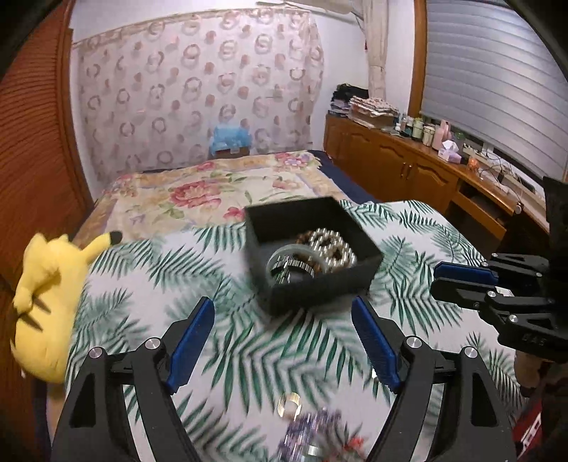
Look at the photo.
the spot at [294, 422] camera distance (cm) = 13.9
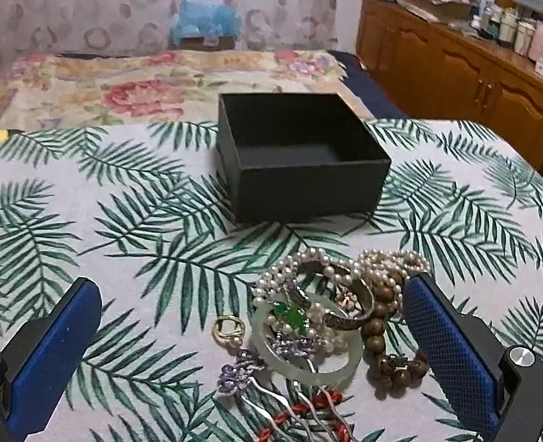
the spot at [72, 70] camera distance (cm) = 116.6
